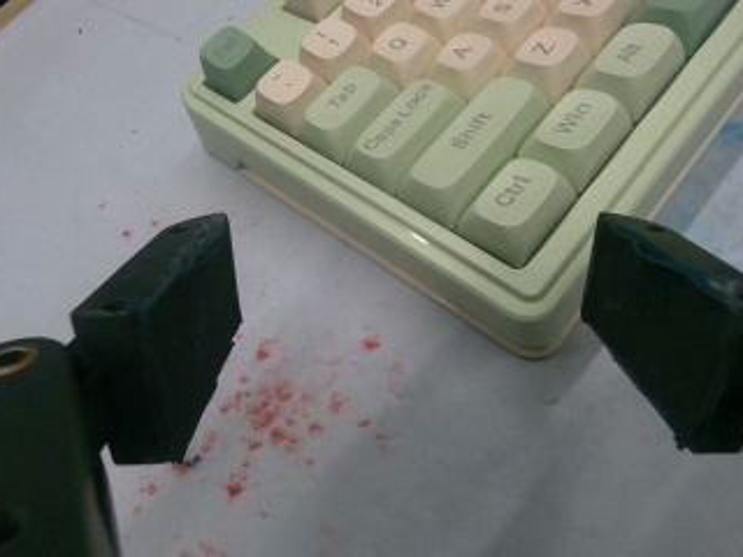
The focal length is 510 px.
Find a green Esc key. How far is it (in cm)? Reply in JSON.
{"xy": [235, 61], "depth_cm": 15.1}
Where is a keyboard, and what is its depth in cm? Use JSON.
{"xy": [449, 124], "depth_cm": 12.9}
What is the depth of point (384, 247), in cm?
13.2
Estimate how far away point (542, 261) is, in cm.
10.8
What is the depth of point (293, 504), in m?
0.12
